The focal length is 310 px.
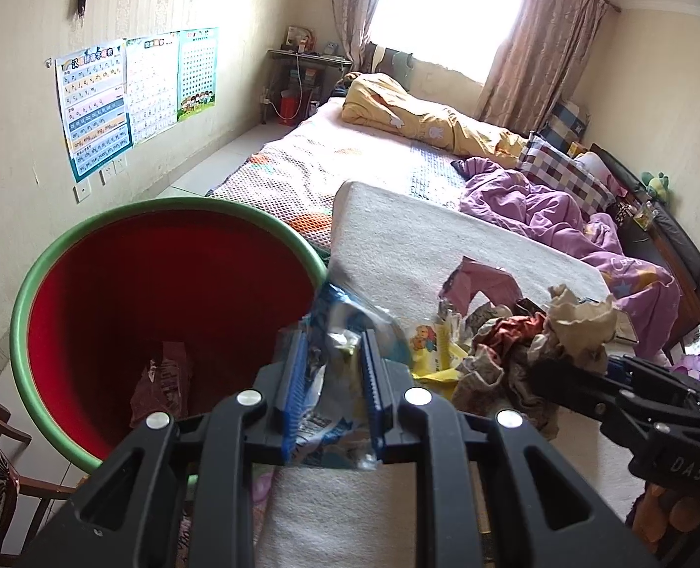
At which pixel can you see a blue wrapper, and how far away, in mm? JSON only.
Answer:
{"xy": [337, 328], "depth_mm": 122}

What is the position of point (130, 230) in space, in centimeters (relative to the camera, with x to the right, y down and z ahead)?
(-19.8, -4.5, 22.0)

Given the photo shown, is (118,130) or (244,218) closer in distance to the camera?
(244,218)

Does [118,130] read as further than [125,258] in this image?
Yes

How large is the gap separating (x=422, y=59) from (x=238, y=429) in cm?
296.0

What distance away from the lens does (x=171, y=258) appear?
261mm

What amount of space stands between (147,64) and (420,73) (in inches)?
88.56

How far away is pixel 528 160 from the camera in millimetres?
1465

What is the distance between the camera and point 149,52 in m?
0.905

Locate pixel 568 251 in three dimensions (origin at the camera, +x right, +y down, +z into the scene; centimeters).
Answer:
(77.4, -9.8, 87.0)

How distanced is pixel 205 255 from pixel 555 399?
0.292 metres

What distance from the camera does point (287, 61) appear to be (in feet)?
7.013

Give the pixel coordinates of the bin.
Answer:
(65,249)

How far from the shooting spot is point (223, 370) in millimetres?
355

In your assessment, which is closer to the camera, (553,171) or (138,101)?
(138,101)

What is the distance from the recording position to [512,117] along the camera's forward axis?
7.175ft

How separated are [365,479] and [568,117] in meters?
3.094

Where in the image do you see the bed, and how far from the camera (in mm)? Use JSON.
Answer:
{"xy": [436, 240], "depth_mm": 392}

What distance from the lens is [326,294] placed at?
12.5 cm

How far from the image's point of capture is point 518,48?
1.723 metres
